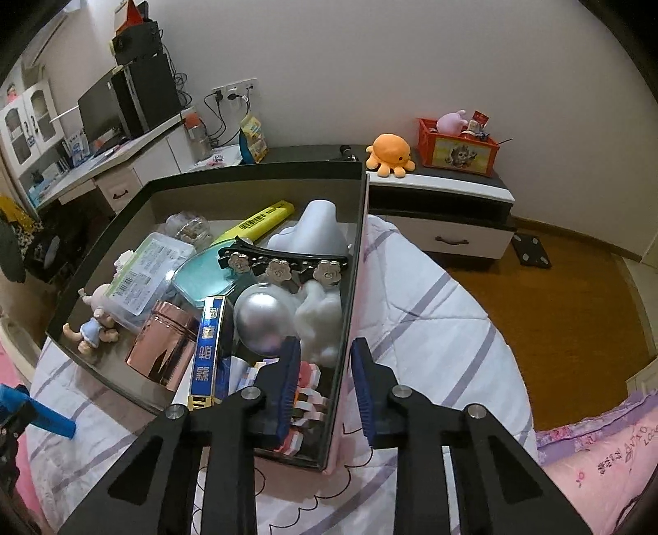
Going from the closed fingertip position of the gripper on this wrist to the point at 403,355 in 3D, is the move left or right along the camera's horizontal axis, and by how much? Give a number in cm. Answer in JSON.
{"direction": "right", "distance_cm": 5.1}

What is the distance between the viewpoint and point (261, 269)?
151mm

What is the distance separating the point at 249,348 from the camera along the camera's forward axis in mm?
144

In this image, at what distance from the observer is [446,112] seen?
0.857 meters

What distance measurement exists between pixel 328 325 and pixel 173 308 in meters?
0.101

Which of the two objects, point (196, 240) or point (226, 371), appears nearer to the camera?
point (226, 371)

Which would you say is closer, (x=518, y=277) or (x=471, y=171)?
(x=471, y=171)

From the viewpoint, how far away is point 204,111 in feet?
3.171

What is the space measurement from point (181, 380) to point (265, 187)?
0.646ft

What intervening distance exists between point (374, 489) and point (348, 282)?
12.2 centimetres

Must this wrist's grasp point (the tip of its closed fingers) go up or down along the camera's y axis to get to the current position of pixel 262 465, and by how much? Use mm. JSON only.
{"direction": "down", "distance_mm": 74}

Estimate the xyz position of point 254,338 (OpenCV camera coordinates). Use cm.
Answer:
(-3.9, 3.1, 13.8)

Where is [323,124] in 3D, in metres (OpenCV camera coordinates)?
(0.000, -0.735, 1.017)

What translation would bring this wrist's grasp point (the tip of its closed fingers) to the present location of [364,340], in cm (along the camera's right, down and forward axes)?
(1.7, -1.1, -1.9)

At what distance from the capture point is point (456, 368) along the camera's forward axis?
146 mm

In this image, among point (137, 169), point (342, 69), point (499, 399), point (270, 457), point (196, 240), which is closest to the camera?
point (270, 457)

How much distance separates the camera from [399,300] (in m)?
0.184

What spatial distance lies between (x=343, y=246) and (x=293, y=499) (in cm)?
16.7

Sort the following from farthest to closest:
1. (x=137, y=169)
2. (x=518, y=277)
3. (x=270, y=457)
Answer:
(x=518, y=277), (x=137, y=169), (x=270, y=457)

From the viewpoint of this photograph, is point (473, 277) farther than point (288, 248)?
Yes

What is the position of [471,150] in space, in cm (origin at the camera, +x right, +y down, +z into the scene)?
(59.1, -53.1, 79.3)

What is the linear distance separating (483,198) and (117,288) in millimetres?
1048

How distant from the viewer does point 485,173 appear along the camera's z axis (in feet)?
2.798

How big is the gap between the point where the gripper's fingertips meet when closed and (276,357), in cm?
3.2

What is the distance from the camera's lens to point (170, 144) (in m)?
0.870

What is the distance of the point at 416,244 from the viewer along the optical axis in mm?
1013

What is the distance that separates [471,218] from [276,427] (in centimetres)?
103.4
